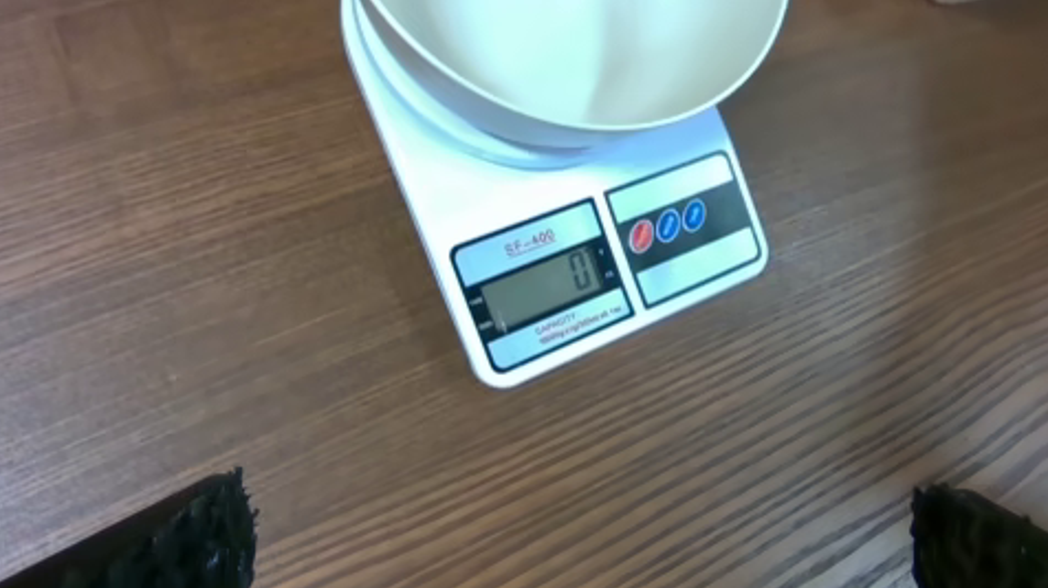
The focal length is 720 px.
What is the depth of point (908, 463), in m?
0.36
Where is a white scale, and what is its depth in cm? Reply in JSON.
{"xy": [582, 243], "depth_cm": 30.8}
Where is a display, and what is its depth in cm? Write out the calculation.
Pixel: (538, 289)
Edges: (489, 311), (596, 265)
Size in the image = √((596 − 489)² + (311 − 265)²) = 116 px
Real size ≈ 5.0 cm
Distance from the camera = focal length × real size ÷ size in the image = 720 × 5.0 ÷ 116 = 31.0 cm
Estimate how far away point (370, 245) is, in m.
0.30
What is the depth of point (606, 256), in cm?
31.3
